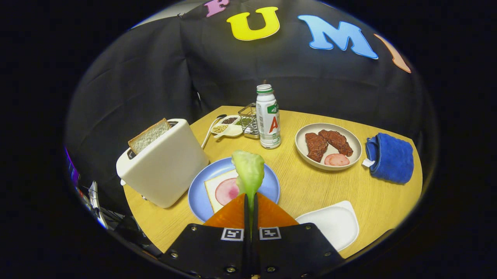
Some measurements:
Tell me the width of the white bottle located at 266,104 in the real world. 5.6 cm
Camera-wise, the blue plate located at 199,202 or the beige plate located at 313,128, which is closer? the blue plate
